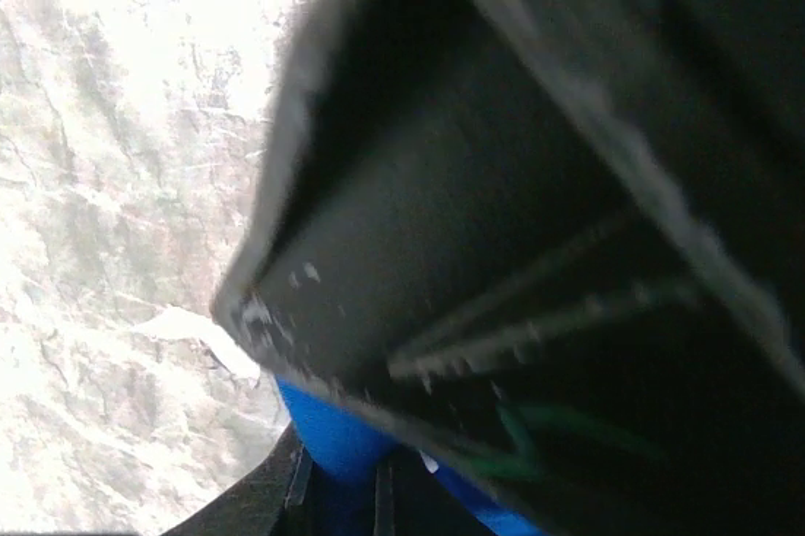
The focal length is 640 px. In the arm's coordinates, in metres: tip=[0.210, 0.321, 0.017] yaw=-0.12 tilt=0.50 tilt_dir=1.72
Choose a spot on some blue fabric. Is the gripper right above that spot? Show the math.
Blue fabric: at (346, 446)
Spot straight below the gripper: (361, 406)
Offset right in the image ≈ 0.005 m, ignoring height (the point only appears left of the landing spot because of the viewpoint)
Offset up in the image ≈ 0.017 m, ignoring height (the point only appears below the landing spot because of the viewpoint)
Image right, in the arm's axes = (cos(yaw), sin(yaw)) = (cos(-0.12), sin(-0.12)) = (0.993, -0.120)
Image up, in the arm's axes = (-sin(yaw), cos(yaw)) = (0.120, 0.993)
Move = offset right × image right + offset up × image up = 0.005 × (0.993, -0.120) + 0.017 × (0.120, 0.993) = (0.007, 0.016) m
Goal = tip + move = (0.210, 0.321) + (0.007, 0.016) = (0.217, 0.337) m
Length of the move = √(0.007² + 0.016²) = 0.017 m
Lined up (within 0.02 m)? 0.017 < 0.02, so yes
